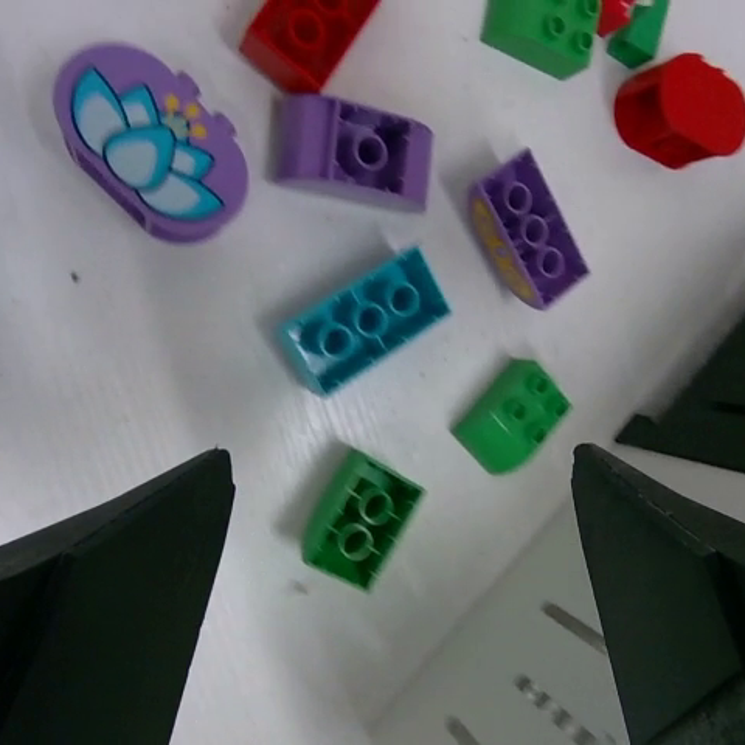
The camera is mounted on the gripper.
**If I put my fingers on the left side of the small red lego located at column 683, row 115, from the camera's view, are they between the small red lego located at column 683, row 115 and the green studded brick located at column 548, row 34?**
yes

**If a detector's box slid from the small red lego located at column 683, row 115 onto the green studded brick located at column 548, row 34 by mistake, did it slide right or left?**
left

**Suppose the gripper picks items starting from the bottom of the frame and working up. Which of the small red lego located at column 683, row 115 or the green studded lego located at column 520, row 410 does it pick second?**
the small red lego

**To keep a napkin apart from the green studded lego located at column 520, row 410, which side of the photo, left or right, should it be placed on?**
left

